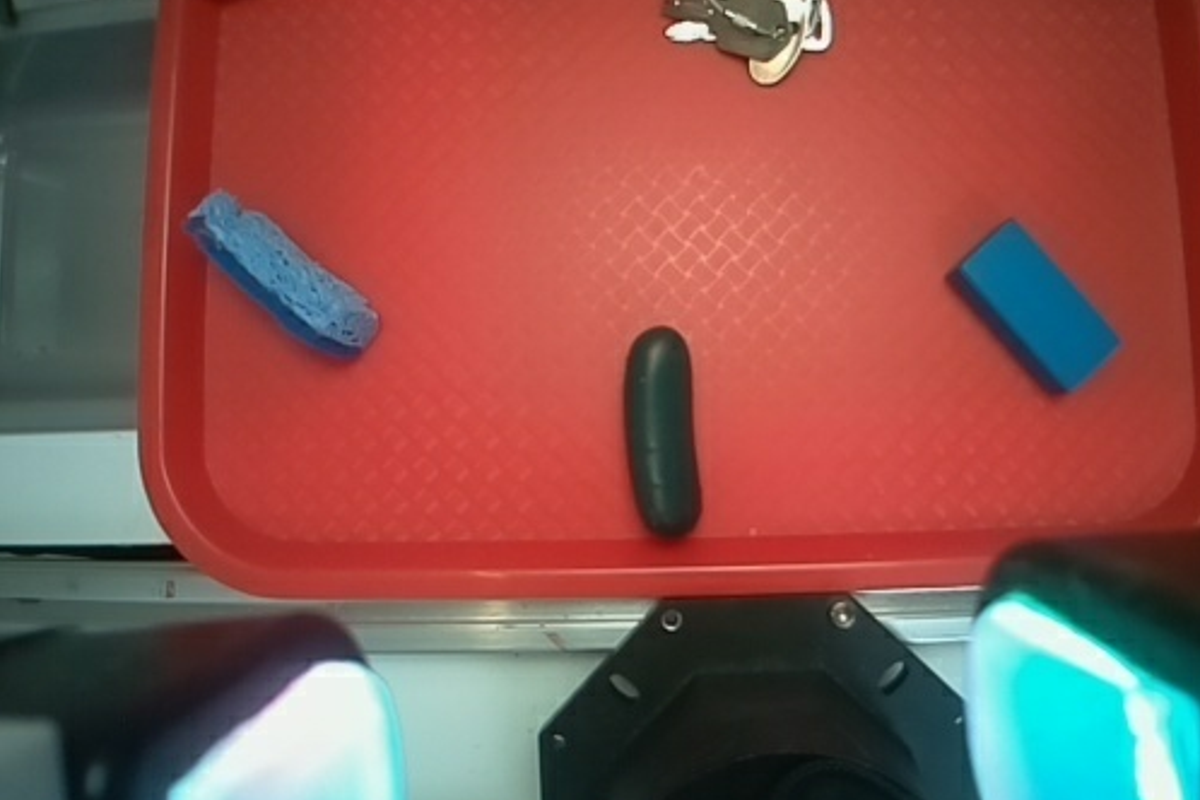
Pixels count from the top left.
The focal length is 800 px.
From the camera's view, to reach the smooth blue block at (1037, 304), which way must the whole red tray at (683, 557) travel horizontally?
right
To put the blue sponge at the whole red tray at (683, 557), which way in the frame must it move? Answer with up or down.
down
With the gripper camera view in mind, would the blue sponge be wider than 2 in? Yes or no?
No
